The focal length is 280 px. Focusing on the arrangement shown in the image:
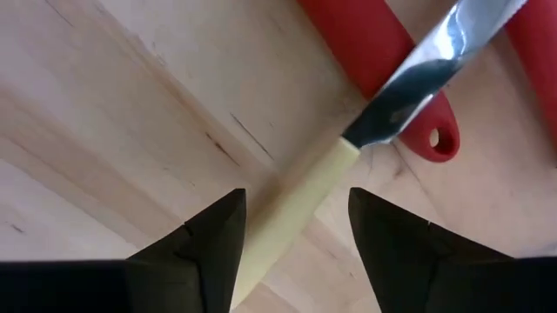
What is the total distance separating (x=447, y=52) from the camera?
0.284ft

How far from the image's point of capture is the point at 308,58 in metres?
0.098

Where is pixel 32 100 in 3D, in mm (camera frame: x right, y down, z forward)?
(-86, -19, 99)

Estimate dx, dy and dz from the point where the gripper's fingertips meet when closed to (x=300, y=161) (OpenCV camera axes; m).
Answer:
(-0.001, -0.015, 0.003)

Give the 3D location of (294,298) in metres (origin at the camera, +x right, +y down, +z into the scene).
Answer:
(0.009, 0.071, 0.137)

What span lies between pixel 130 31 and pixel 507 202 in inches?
6.48

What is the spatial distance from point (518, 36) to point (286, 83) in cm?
7.8

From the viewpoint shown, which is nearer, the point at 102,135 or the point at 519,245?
the point at 102,135

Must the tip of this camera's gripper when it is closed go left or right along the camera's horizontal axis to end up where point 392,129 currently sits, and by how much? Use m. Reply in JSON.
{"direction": "right", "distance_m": 0.029}

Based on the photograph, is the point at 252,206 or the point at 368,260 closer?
the point at 368,260

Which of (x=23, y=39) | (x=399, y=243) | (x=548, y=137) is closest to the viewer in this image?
(x=399, y=243)

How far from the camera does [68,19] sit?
90mm

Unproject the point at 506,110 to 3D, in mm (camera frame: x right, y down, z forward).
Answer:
(89, -16, 108)

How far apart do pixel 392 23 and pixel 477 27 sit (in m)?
0.025

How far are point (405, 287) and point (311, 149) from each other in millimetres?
57

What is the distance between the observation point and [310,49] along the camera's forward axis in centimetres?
9.7

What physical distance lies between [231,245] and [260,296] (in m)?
0.066

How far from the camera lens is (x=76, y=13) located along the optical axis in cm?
9.0

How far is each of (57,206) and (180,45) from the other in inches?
3.31

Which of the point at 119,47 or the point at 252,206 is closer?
the point at 119,47

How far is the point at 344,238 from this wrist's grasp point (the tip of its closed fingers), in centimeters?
3.2

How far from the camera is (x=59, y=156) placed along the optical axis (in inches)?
4.22

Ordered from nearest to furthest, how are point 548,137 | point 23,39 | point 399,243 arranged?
1. point 399,243
2. point 23,39
3. point 548,137

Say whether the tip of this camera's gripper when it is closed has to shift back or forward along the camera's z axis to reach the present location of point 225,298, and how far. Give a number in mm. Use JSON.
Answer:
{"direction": "back", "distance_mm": 28}

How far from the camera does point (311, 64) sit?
9.9 cm

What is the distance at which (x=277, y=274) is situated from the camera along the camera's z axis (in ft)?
0.431

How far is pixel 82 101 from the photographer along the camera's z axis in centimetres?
10.0
